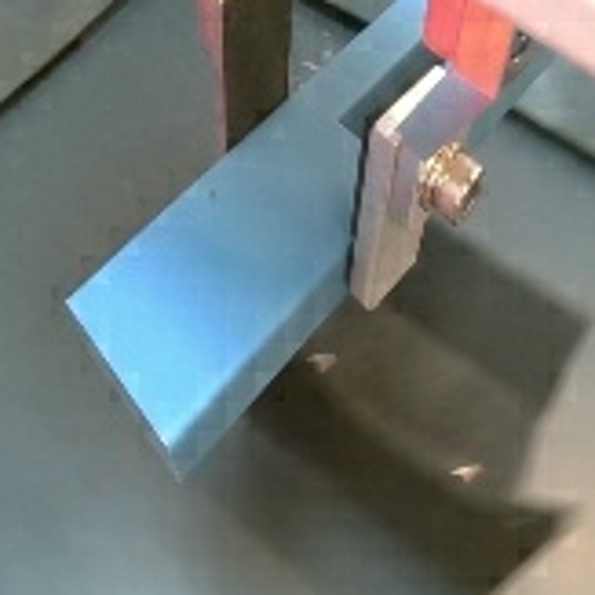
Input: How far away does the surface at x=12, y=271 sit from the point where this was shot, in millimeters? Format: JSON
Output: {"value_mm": 291}
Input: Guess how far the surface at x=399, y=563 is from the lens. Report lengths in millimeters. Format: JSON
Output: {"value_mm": 243}
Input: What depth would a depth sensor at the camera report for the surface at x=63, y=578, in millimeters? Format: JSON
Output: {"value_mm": 227}
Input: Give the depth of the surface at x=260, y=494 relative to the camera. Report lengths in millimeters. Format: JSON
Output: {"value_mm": 251}
